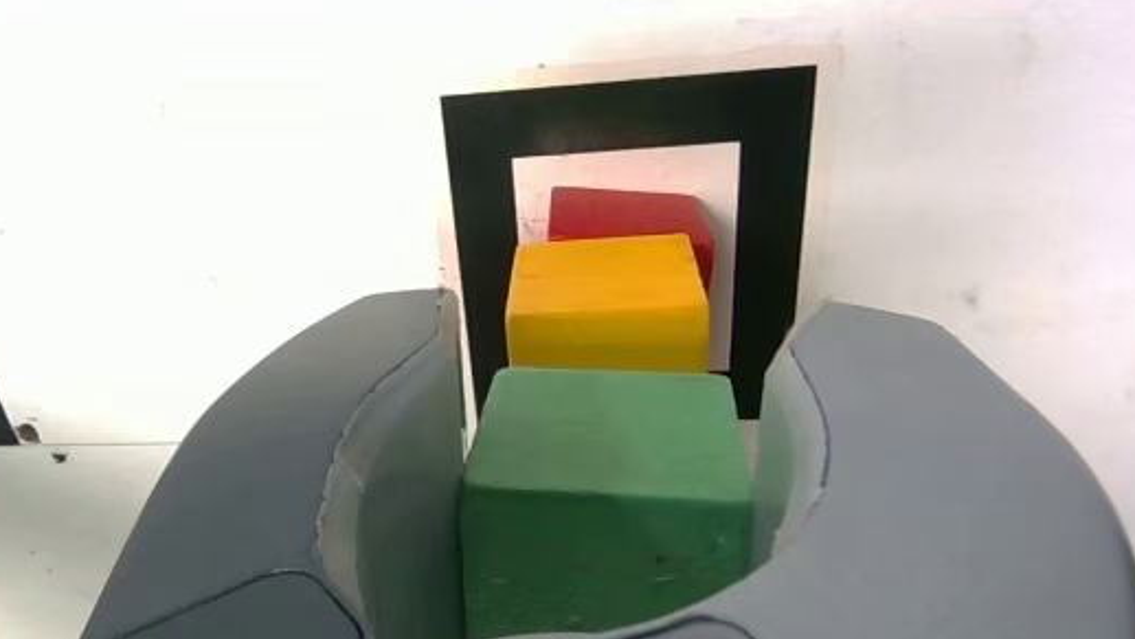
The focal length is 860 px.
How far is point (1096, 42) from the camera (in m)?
0.207
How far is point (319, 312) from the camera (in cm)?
26.9
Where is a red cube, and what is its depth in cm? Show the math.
Pixel: (582, 211)
Opposite edges: (552, 197), (714, 246)
Apparent size = √((714 − 552)² + (246 − 197)²) = 169 px
Real size ≈ 4.7 cm
Depth = focal length × real size ÷ apparent size = 860 × 4.7 ÷ 169 = 23.9 cm
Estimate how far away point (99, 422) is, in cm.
30.1
